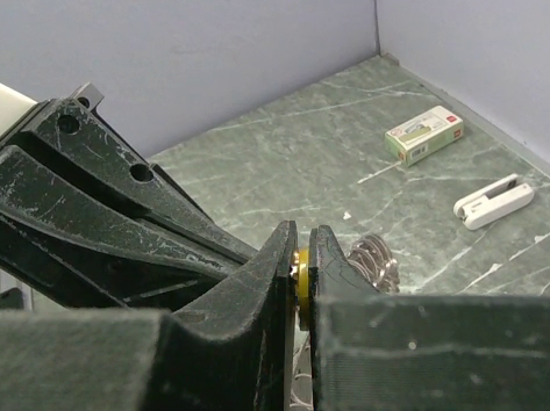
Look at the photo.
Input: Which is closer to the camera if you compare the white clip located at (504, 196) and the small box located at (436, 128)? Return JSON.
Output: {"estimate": "white clip"}
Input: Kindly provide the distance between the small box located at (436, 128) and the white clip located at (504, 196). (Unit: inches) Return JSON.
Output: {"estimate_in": 6.1}
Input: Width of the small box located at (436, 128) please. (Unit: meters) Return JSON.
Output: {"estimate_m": 0.061}
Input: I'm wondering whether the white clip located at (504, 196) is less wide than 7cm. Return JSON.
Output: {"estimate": true}
